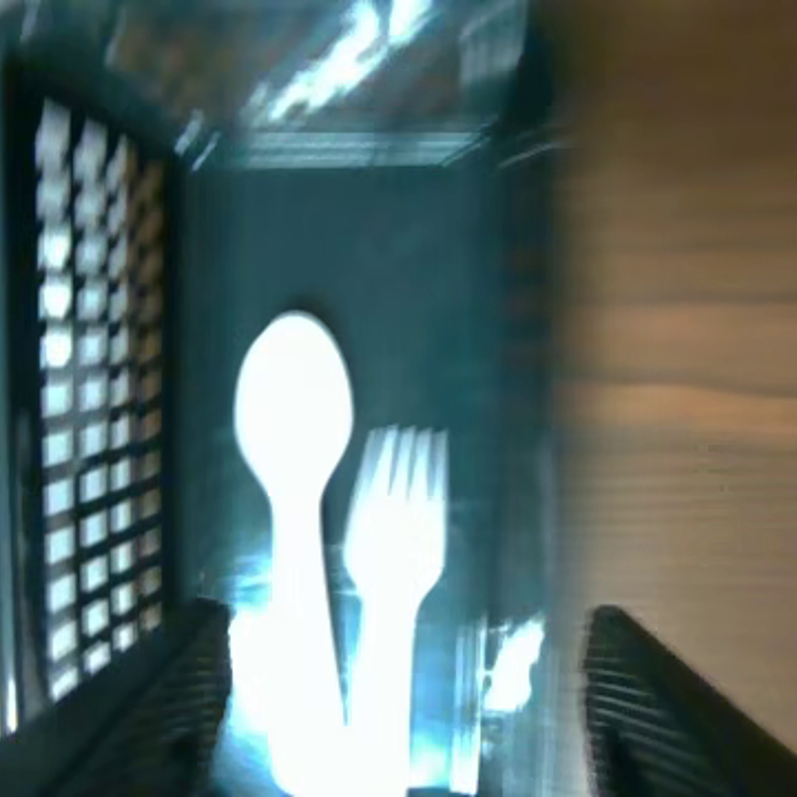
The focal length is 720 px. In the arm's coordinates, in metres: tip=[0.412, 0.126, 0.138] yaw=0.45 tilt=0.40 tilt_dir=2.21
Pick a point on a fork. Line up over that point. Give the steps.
Fork: pixel (397, 528)
Spot straight below the gripper: (438, 488)
Gap right in the image ≈ -0.013 m
Gap up in the image ≈ -0.014 m
Image right, in the arm's axes = (cos(yaw), sin(yaw)) = (cos(0.45), sin(0.45)) = (0.900, 0.435)
Image up, in the arm's axes = (-sin(yaw), cos(yaw)) = (-0.435, 0.900)
Move = gap right × image right + gap up × image up = -0.013 × (0.900, 0.435) + (-0.014) × (-0.435, 0.900) = (-0.006, -0.018) m
New position = tip + move = (0.412, 0.126) + (-0.006, -0.018) = (0.406, 0.108) m
Distance to move = √((-0.006)² + (-0.018)²) = 0.019 m
Lined up already (within 0.02 m)? 0.019 < 0.02, so yes
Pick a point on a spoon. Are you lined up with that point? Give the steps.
Spoon: pixel (293, 410)
Spot straight below the gripper: (438, 488)
Gap right in the image ≈ -0.046 m
Gap up in the image ≈ 0.025 m
Image right, in the arm's axes = (cos(yaw), sin(yaw)) = (cos(0.45), sin(0.45)) = (0.900, 0.435)
Image up, in the arm's axes = (-sin(yaw), cos(yaw)) = (-0.435, 0.900)
Move = gap right × image right + gap up × image up = -0.046 × (0.900, 0.435) + 0.025 × (-0.435, 0.900) = (-0.052, 0.002) m
New position = tip + move = (0.412, 0.126) + (-0.052, 0.002) = (0.360, 0.128) m
Distance to move = √((-0.052)² + 0.002²) = 0.052 m
Lined up (within 0.02 m)? 0.052 ≥ 0.02, so no
